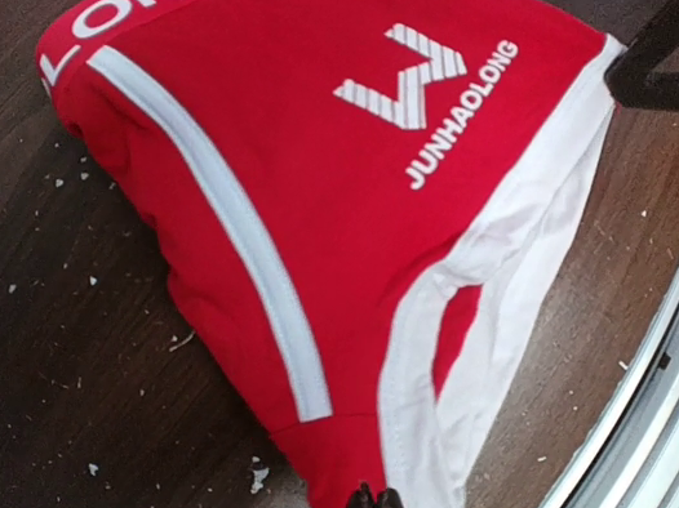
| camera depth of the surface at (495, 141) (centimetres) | 14.1 |
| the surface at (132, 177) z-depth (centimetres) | 14.1 |
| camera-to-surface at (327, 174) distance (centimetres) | 13.8 |
